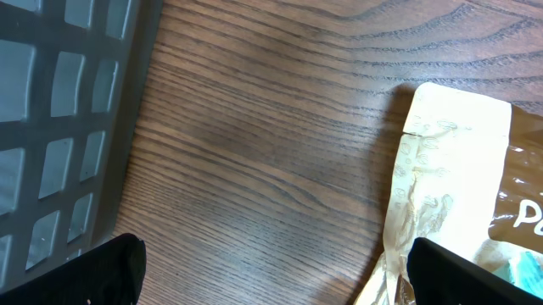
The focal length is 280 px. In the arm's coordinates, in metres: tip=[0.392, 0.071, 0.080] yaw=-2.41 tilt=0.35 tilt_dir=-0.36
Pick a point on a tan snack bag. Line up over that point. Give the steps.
Tan snack bag: pixel (467, 202)
Spot straight below the gripper: (293, 186)
Gap right in the picture ≈ 0.082 m
Gap up in the picture ≈ 0.009 m (as if seen from straight overhead; perspective puts the point's pixel below the landing spot)
Picture right, in the arm's axes = (cos(yaw), sin(yaw)) = (cos(-2.41), sin(-2.41)) = (-0.744, -0.668)
Picture up, in the arm's axes = (-sin(yaw), cos(yaw)) = (0.668, -0.744)
Move = gap right * picture right + gap up * picture up = 0.082 * (-0.744, -0.668) + 0.009 * (0.668, -0.744) = (-0.055, -0.061) m
Target = tip + move = (0.392, 0.071) + (-0.055, -0.061) = (0.337, 0.010) m
Length of the move = sqrt((-0.055)^2 + (-0.061)^2) = 0.082 m
Lined up before moving (within 0.02 m)? 0.082 >= 0.02, so no
